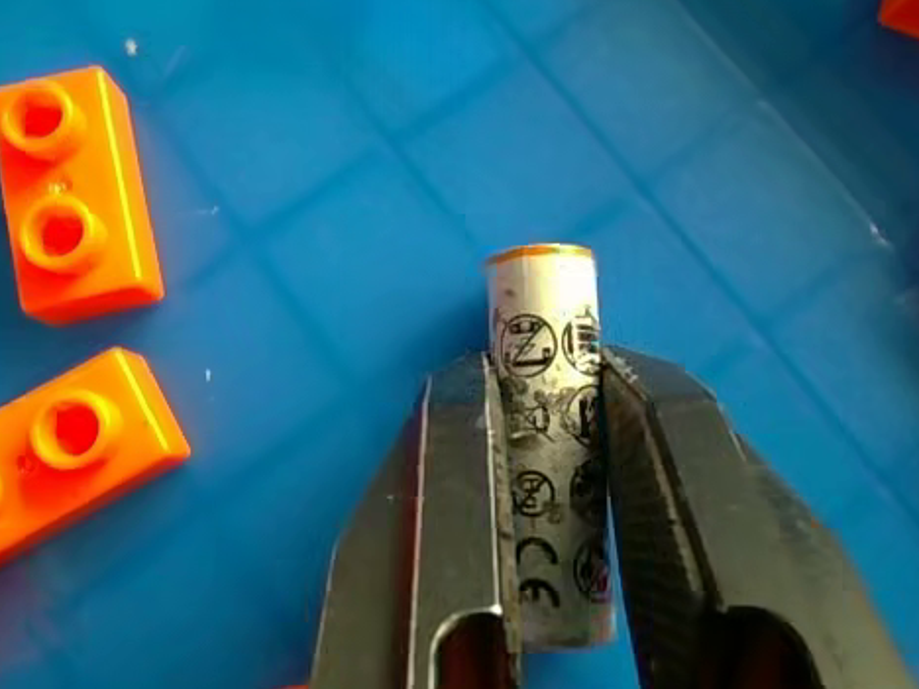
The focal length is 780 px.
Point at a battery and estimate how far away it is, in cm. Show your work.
Position in the image: (540, 299)
Edge pixels: (539, 244), (561, 646)
Size in pixels = √((561 - 539)² + (646 - 244)²) = 403 px
True size ≈ 4.6 cm
Depth = focal length · true size / size in pixels = 780 · 4.6 / 403 = 8.9 cm
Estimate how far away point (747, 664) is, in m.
0.058
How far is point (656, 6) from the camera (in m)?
0.117
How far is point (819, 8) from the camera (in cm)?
11.8
